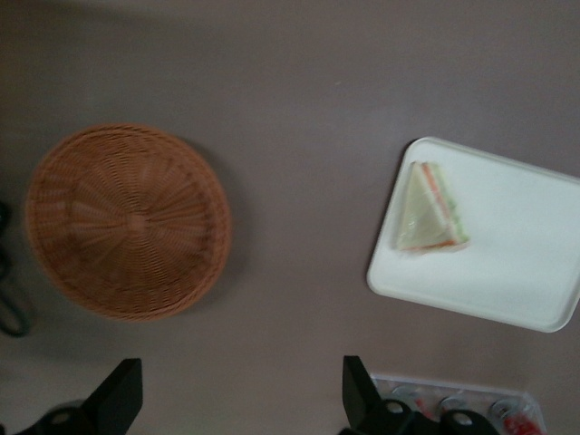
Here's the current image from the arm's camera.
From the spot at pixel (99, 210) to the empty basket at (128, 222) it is 0.05 metres.
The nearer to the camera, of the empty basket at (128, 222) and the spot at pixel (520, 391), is the empty basket at (128, 222).
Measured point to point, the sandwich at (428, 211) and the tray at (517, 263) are 0.19 metres apart.
